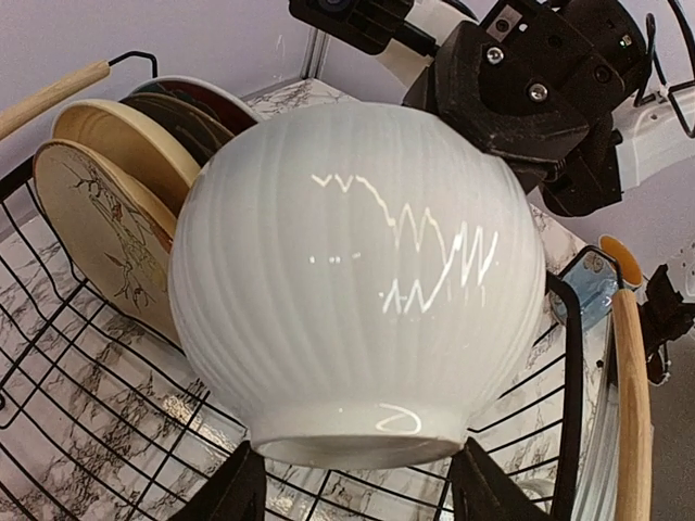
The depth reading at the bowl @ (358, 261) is 3 inches.
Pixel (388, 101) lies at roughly 27 inches from the camera.
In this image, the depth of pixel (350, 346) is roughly 3 inches.
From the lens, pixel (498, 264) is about 3 inches away.
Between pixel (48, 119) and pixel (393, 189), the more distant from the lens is pixel (48, 119).
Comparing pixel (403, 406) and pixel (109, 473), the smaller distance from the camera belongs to pixel (403, 406).
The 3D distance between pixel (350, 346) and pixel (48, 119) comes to 19 inches.
